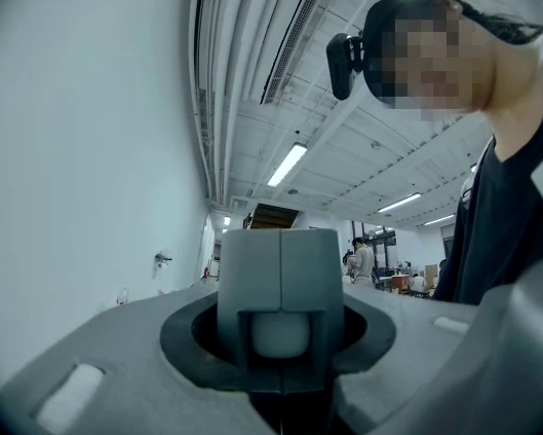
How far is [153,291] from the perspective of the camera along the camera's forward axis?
1.36 metres

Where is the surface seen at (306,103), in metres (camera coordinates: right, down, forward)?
(0.408, -1.348, 1.531)

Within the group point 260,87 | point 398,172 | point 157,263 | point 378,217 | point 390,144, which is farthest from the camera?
point 378,217

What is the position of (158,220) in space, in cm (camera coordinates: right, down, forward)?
(-113.3, 5.2, 138.7)

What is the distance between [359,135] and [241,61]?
1810 mm

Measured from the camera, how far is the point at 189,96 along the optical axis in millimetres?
1247

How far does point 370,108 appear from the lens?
4.630 feet

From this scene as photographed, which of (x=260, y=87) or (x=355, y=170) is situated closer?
(x=260, y=87)

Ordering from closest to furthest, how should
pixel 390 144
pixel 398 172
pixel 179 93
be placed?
pixel 179 93 < pixel 390 144 < pixel 398 172

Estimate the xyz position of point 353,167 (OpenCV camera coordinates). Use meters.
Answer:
(1.522, -0.915, 2.561)

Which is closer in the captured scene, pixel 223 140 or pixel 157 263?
pixel 157 263

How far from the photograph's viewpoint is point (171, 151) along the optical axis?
1.34 meters

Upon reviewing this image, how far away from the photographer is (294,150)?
6.137ft

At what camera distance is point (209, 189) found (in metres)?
3.09

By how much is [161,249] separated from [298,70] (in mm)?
2396

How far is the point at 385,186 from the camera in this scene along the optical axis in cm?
297.3

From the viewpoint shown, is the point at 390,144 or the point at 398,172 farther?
the point at 398,172

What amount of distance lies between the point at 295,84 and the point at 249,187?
8.067ft

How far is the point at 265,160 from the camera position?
2.66 metres

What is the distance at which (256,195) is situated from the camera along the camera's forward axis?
3871 mm

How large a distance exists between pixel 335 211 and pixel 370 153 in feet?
7.59

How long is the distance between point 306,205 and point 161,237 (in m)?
3.44

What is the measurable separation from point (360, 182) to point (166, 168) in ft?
11.29
